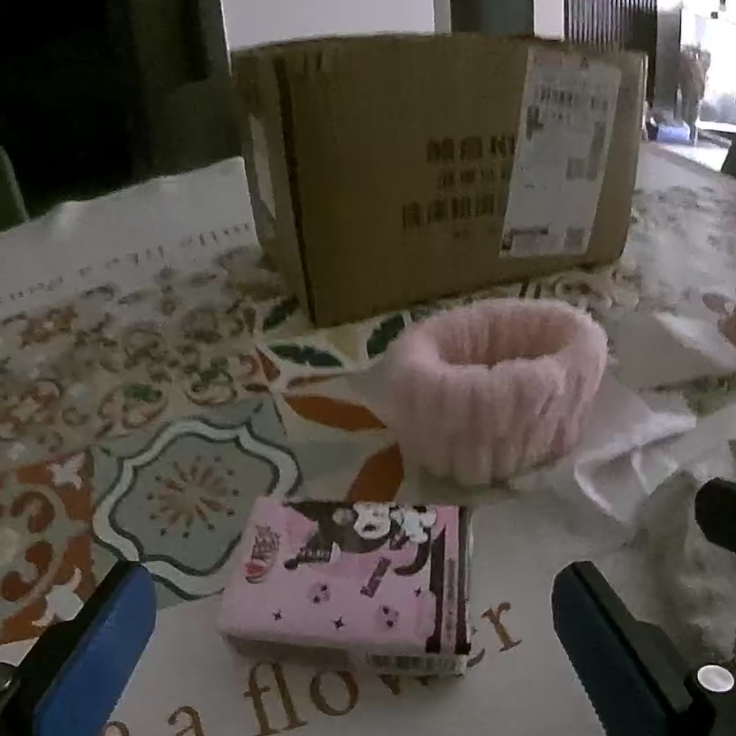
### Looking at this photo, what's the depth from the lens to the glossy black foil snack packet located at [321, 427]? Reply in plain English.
This image doesn't seem to have a glossy black foil snack packet in it.

